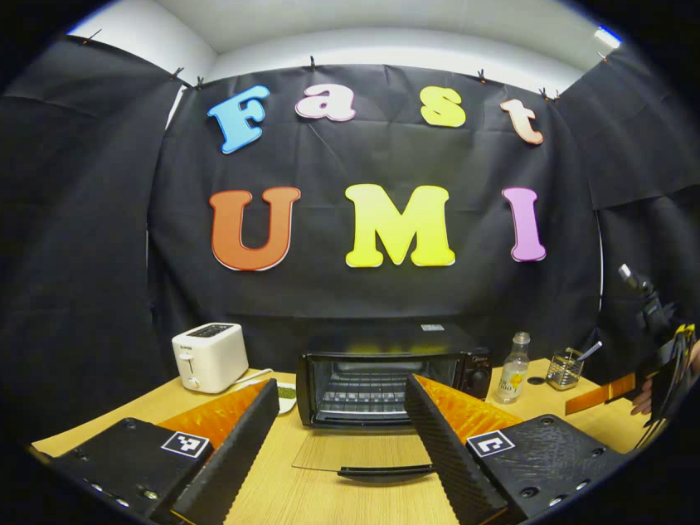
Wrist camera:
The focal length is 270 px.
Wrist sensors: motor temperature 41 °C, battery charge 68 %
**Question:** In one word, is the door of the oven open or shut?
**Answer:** Open

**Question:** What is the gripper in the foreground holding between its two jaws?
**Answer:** The gripper isn't holding anything.

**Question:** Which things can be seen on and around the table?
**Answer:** There is a white toaster, a black oven, a clear bottle, a small mesh container, a black curtain with colourful letters, and gripper jaws in front.

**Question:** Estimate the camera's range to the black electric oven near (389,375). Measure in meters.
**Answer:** About 0.572 m.

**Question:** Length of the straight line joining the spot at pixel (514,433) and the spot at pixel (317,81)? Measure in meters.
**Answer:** About 1.221 m.

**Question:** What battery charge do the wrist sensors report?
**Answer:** 68 %

